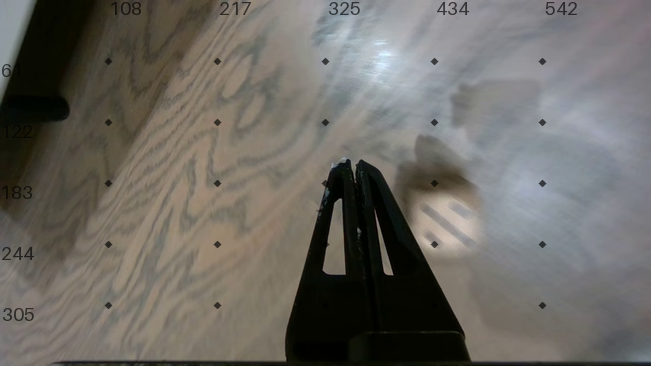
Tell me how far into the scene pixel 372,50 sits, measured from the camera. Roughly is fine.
28 centimeters

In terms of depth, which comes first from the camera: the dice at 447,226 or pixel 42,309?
the dice at 447,226

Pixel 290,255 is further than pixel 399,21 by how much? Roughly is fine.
9 centimeters

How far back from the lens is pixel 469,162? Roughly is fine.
28 centimeters

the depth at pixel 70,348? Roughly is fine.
51 centimeters

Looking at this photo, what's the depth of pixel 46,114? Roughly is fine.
36 centimeters

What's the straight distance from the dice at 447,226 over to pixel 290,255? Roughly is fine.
16 centimeters

